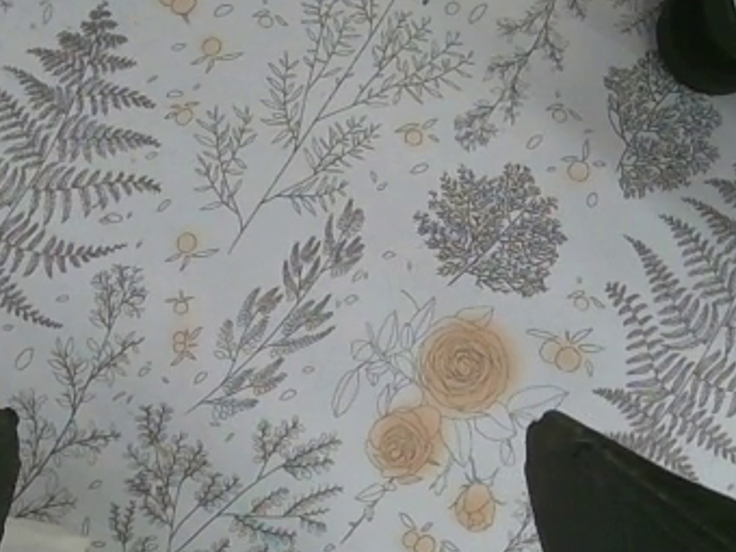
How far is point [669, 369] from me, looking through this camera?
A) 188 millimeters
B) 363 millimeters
B
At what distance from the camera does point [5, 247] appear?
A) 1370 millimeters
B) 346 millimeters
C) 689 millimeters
B
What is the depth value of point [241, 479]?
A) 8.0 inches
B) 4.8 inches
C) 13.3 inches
C
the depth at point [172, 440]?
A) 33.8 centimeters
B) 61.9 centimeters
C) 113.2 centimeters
A
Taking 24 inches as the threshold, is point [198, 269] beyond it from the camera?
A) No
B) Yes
A
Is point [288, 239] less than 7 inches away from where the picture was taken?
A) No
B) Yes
A
